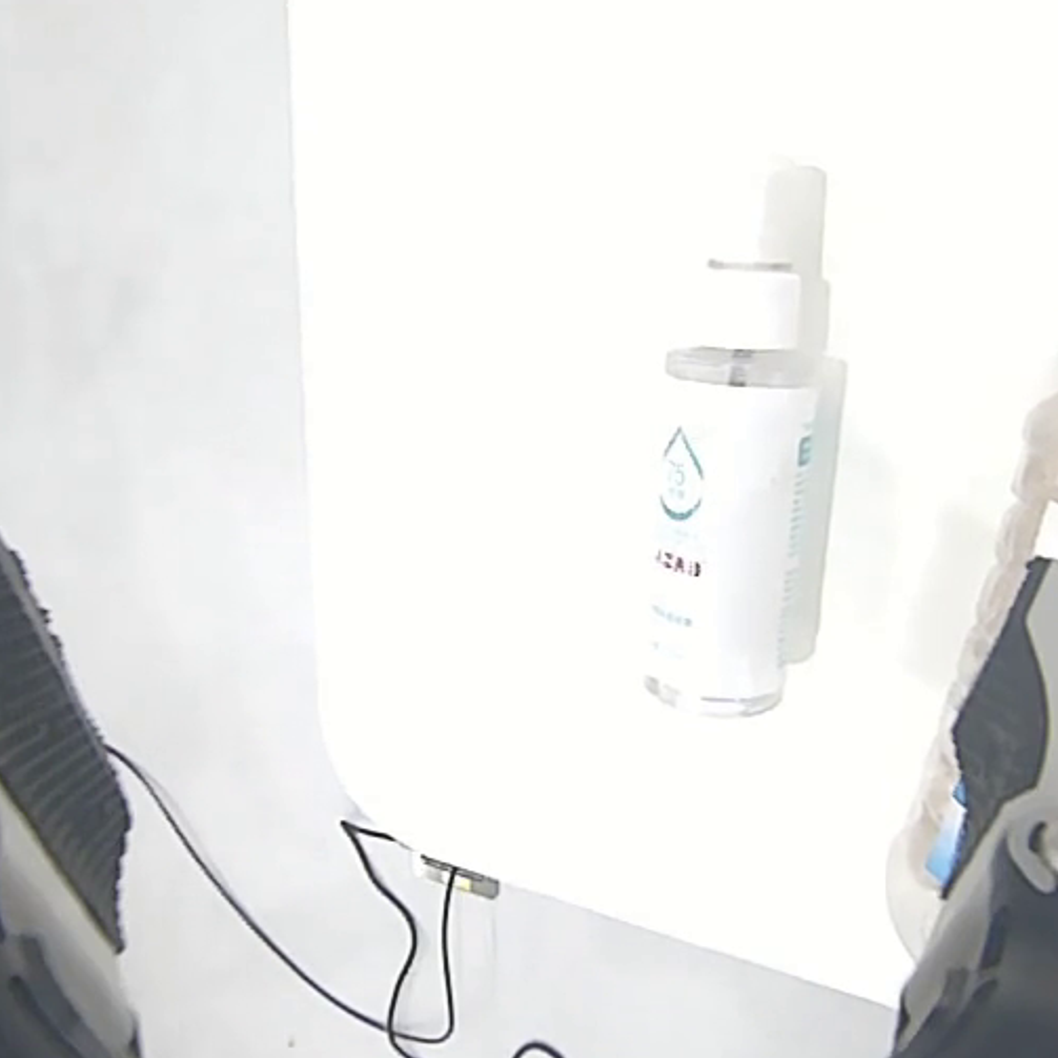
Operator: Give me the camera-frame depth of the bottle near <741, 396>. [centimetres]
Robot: 24.6 cm
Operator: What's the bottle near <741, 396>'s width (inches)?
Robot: 1.5 in
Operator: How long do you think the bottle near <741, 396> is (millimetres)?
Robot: 138 mm
